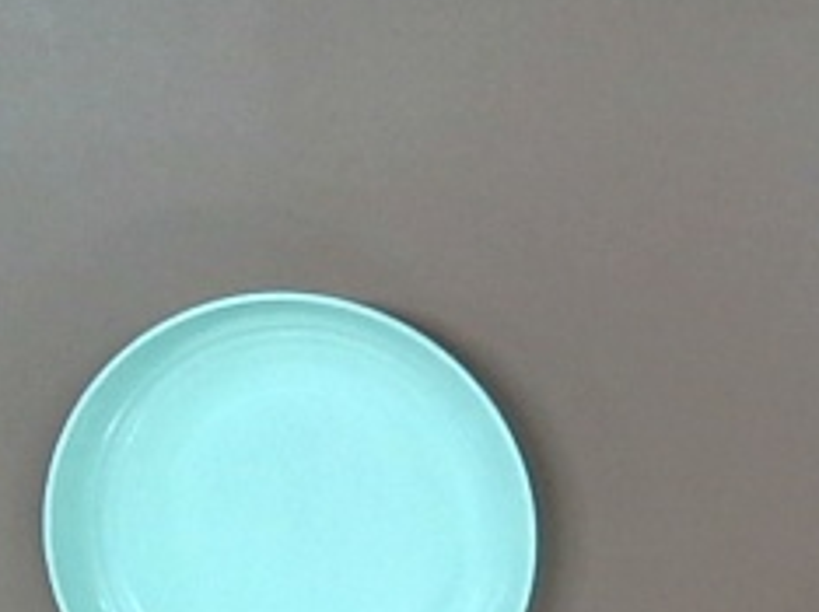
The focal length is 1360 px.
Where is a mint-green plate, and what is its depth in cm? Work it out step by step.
Pixel: (288, 494)
Edges: (47, 533), (533, 533)
Size in the image = 533 − 47 = 486 px
True size ≈ 19.7 cm
Distance = focal length × true size / size in the image = 1360 × 19.7 / 486 = 55.1 cm
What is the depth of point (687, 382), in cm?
55.3
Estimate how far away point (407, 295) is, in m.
0.550
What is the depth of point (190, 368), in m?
0.547
